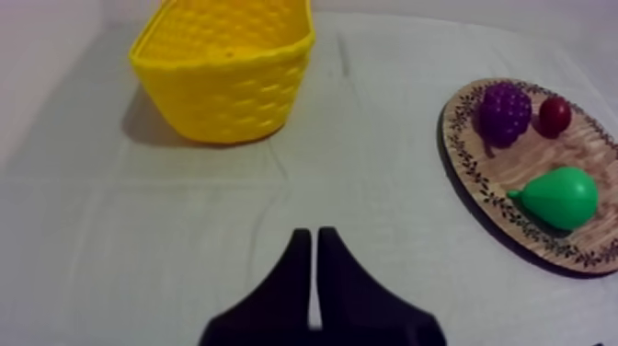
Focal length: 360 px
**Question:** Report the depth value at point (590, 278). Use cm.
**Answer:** 27 cm.

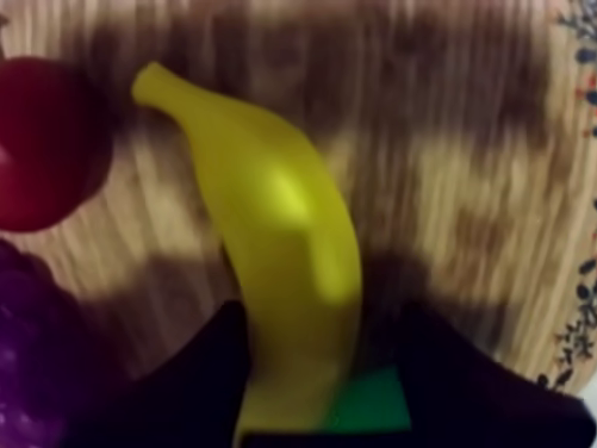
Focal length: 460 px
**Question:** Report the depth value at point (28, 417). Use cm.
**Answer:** 12 cm.

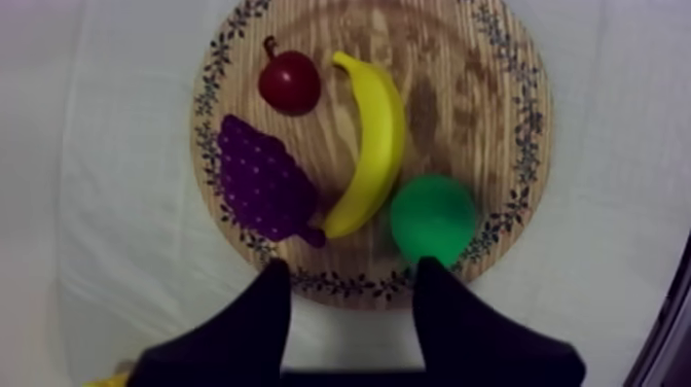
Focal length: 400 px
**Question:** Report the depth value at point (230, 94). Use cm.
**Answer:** 35 cm.

